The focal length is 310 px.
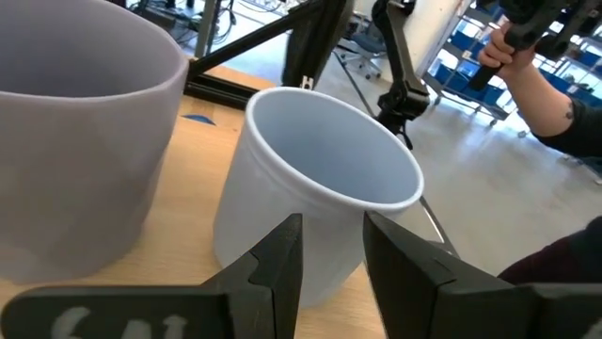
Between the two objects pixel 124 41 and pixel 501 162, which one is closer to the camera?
pixel 124 41

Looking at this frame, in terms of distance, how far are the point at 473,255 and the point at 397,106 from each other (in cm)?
157.4

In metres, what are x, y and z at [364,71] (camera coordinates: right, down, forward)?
(0.742, -1.249, 3.744)

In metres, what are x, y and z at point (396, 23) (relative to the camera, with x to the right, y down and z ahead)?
(0.212, -0.344, 0.697)

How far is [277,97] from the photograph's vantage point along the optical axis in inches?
6.13

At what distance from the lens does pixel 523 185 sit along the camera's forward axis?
2940 millimetres

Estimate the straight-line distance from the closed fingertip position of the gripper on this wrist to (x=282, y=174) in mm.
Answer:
26

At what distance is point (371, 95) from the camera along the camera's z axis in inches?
126.14

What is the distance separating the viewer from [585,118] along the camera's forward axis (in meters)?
0.545

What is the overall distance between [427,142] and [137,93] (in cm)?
304.0

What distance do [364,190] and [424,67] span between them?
4.068m

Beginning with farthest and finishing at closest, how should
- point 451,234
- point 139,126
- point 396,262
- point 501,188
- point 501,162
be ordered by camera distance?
1. point 501,162
2. point 501,188
3. point 451,234
4. point 139,126
5. point 396,262

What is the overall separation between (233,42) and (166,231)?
18.05 inches

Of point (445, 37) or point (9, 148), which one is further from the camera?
point (445, 37)

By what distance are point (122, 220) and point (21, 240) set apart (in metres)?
0.031

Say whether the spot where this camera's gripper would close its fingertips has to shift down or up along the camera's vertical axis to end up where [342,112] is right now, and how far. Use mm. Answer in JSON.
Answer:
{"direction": "up", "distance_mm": 53}

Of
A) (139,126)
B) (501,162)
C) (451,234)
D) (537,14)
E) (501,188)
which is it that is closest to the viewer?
(139,126)

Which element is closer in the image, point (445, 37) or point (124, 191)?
point (124, 191)

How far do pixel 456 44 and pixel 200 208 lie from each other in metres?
4.246

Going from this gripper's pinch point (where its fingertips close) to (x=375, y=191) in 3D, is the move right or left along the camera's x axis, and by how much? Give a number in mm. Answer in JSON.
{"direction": "right", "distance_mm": 29}

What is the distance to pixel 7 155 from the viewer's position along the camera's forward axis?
81 millimetres

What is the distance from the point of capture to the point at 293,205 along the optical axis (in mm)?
117

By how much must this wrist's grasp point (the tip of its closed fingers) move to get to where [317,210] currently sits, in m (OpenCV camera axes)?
(-0.005, -0.005, 0.007)

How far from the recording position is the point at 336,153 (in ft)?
0.592

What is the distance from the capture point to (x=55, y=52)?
0.444 ft

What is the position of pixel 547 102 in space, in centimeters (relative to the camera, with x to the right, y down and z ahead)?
(43.6, -12.6, 53.9)

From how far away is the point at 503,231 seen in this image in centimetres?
216.0
